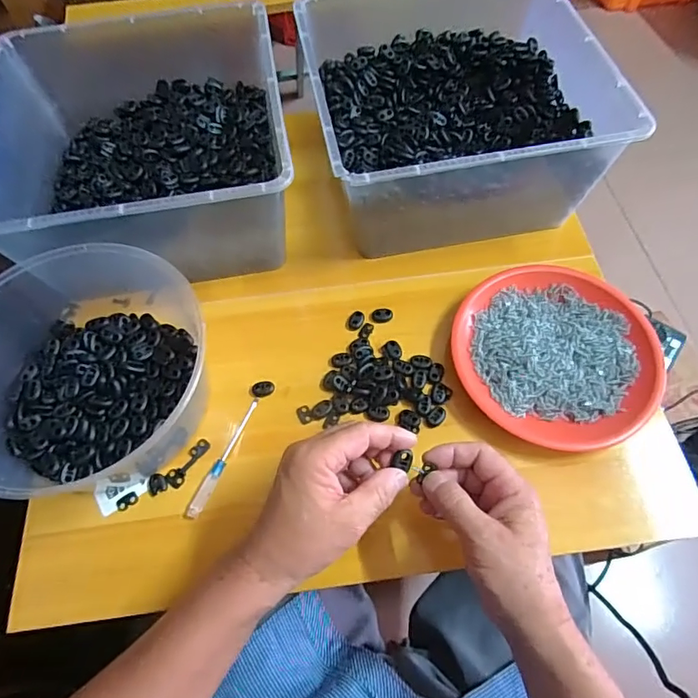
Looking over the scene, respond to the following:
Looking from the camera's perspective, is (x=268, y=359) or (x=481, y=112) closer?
(x=268, y=359)

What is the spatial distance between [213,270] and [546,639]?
44.8cm

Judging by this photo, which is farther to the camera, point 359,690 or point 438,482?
point 359,690

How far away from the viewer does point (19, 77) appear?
554 millimetres

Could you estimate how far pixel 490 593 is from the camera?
321 millimetres

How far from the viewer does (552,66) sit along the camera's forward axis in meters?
0.57

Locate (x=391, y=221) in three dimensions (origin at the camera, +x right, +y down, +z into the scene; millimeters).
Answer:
(43, -129, 496)

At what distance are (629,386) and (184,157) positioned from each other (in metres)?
0.53

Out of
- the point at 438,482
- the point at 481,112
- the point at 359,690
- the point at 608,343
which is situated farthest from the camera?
the point at 481,112

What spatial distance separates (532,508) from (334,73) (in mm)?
537

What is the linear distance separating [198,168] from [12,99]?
208 mm

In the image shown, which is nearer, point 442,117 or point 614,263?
point 442,117

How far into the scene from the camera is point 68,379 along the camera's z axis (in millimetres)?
470

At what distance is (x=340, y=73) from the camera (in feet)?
1.97

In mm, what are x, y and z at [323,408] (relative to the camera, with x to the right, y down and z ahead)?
(-25, 58, 473)

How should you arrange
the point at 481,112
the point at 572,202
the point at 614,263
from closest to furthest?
the point at 572,202 → the point at 481,112 → the point at 614,263

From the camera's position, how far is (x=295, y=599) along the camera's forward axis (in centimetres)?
45.2

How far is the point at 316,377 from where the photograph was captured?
1.631 feet

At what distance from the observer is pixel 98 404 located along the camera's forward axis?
1.519 ft

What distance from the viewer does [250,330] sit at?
0.52 metres

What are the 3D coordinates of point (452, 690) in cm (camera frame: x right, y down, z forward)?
(9.6, 31.7, 45.6)

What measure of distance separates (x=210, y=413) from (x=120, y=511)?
0.377 ft

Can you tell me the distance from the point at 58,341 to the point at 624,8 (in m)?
2.06
